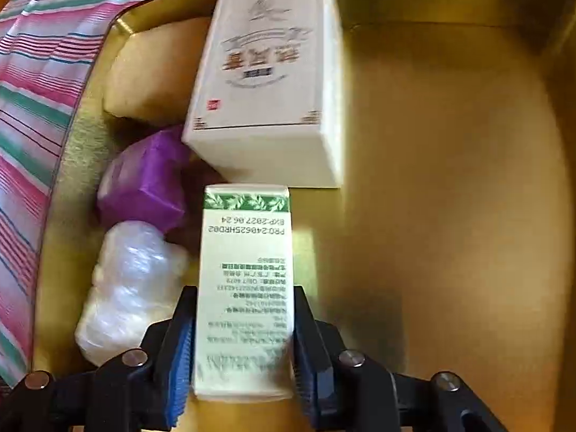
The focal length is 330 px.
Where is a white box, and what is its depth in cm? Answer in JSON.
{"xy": [244, 313], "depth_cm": 9.1}
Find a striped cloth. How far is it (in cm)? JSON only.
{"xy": [6, 119], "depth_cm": 26.0}
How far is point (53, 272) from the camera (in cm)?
13.0
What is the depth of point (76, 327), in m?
0.134
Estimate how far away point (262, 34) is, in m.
0.116
